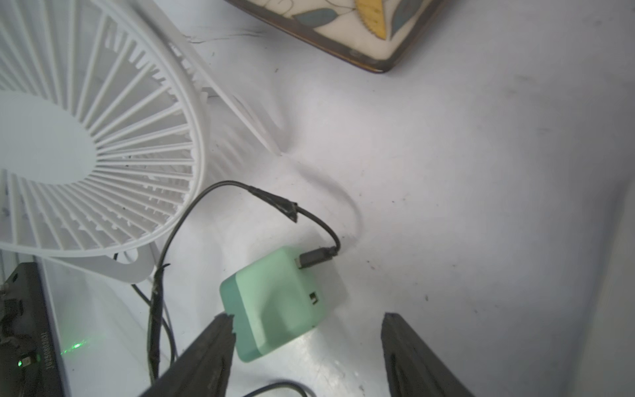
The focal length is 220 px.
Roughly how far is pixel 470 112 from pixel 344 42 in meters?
0.077

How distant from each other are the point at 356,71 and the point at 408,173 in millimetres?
70

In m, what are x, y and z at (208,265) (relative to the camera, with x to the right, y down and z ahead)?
(-0.073, 0.044, 0.157)

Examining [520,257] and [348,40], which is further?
[348,40]

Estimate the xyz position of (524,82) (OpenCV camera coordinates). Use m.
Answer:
(0.103, -0.053, 0.107)

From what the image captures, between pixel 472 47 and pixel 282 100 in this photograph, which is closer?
pixel 472 47

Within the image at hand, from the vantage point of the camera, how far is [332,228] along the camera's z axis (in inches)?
5.10

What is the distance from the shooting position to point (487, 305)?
9.9 cm

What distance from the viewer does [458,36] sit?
0.400 feet

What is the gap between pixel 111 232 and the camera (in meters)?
0.119

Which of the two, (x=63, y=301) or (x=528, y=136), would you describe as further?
(x=63, y=301)

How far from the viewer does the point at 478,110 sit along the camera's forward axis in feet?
0.369

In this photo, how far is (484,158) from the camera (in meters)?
0.108

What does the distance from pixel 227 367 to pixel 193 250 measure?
0.318 ft

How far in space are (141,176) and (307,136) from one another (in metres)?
0.093

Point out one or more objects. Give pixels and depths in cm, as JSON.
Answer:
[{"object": "green plug", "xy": [275, 302], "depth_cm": 10.6}]

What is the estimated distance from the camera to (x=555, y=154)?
0.324 feet

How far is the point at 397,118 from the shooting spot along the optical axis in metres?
0.126
